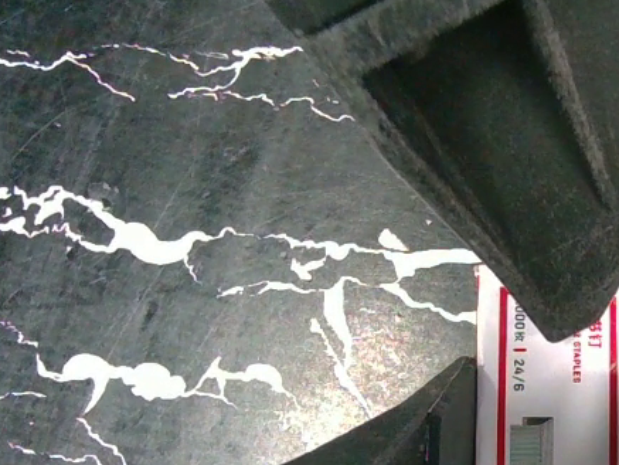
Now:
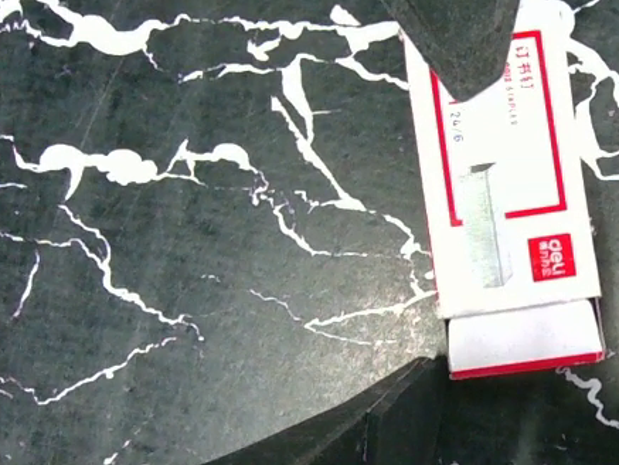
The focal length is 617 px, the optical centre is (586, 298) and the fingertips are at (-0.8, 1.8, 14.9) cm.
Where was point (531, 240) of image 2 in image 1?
out of view
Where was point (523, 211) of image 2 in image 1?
out of view
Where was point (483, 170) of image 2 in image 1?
[538, 424]
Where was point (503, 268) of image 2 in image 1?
out of view
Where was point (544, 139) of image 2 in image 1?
[604, 401]
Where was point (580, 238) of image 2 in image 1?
out of view
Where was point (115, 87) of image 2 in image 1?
[151, 297]
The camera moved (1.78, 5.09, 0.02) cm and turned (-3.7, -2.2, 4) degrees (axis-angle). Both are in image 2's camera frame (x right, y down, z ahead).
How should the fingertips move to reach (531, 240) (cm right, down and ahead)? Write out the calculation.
Match in image 1: out of view, so can't triangulate
Depth by eye ~ 13.9 cm
Right of the camera = (x - centre x) * depth / focal length = (531 - 586) * 13.9 / 617 = -1.2 cm
Down from the camera = (y - centre y) * depth / focal length = (240 - 298) * 13.9 / 617 = -1.3 cm
From the fingertips = (right, down, depth) - fingertips = (-1.2, -1.3, 13.9) - (-0.8, 1.8, 14.9) = (-0.4, -3.1, -1.0) cm
Between the fingers? no
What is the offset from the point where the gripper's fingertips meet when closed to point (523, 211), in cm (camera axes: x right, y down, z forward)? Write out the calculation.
Match in image 1: out of view, so can't triangulate
Depth by eye ~ 13.9 cm
Right of the camera = (x - centre x) * depth / focal length = (523 - 586) * 13.9 / 617 = -1.4 cm
Down from the camera = (y - centre y) * depth / focal length = (211 - 298) * 13.9 / 617 = -2.0 cm
From the fingertips = (right, down, depth) - fingertips = (-1.4, -2.0, 13.9) - (-0.8, 1.8, 14.9) = (-0.6, -3.8, -1.0) cm
Between the fingers? no
